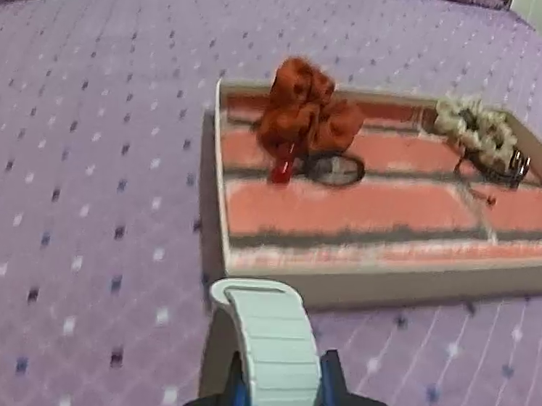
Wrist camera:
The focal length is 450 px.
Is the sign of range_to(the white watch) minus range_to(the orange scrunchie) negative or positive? Negative
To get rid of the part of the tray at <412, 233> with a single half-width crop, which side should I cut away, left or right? Right
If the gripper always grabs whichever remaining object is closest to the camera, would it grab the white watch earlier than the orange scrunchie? Yes
